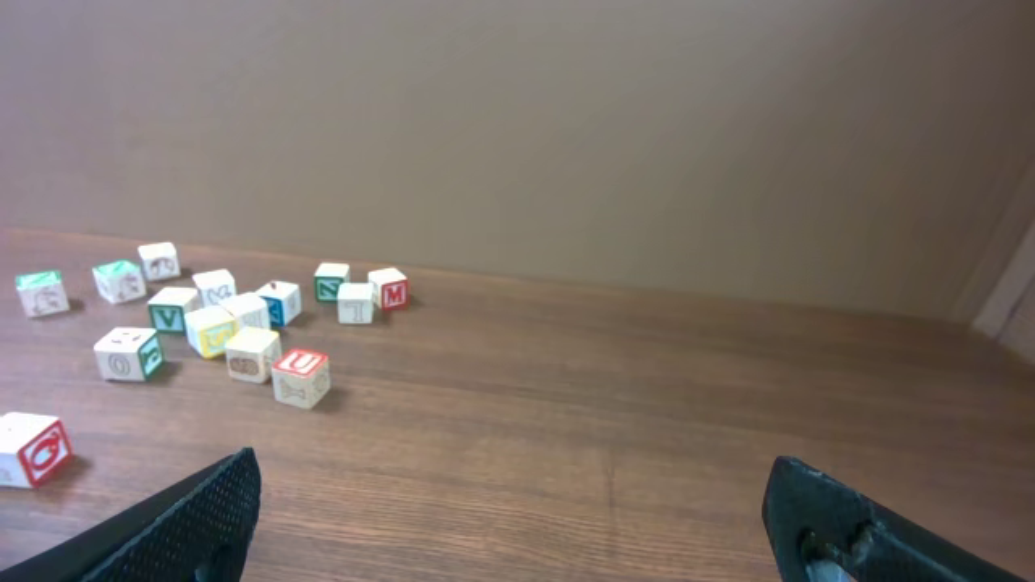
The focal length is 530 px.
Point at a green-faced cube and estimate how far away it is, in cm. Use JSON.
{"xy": [173, 301], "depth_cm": 45.4}
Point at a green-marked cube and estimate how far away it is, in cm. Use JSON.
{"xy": [332, 272], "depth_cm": 53.4}
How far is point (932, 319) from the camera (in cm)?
64.0
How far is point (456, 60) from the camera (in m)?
0.538
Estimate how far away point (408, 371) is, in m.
0.443
